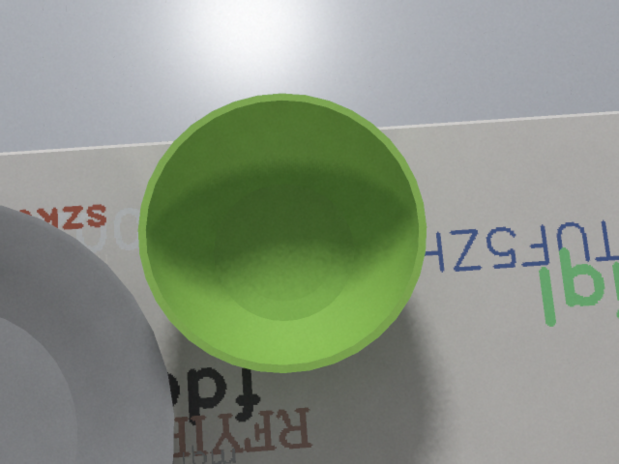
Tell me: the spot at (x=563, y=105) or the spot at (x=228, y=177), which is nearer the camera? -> Pretty sure it's the spot at (x=228, y=177).
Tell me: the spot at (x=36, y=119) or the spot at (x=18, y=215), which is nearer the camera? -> Pretty sure it's the spot at (x=18, y=215).
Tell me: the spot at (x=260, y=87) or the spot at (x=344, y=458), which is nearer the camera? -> Pretty sure it's the spot at (x=344, y=458).
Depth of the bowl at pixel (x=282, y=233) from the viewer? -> About 429 mm.
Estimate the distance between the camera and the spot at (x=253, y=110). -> 405 mm from the camera.
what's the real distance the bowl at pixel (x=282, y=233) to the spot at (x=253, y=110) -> 56 mm
